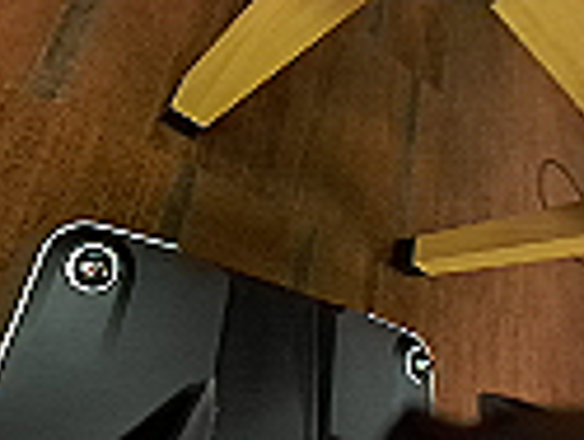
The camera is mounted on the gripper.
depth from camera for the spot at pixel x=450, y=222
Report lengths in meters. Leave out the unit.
1.367
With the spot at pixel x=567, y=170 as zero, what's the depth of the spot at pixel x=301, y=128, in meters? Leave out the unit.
-0.849
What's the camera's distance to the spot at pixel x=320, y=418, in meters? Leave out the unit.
0.597
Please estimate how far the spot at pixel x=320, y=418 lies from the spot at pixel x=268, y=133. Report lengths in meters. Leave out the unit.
0.647
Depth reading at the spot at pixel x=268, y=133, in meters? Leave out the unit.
1.014
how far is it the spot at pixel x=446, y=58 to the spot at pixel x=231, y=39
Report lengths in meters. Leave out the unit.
1.176
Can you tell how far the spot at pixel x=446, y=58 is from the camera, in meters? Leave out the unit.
1.551
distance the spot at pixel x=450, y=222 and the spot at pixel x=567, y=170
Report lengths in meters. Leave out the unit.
0.937
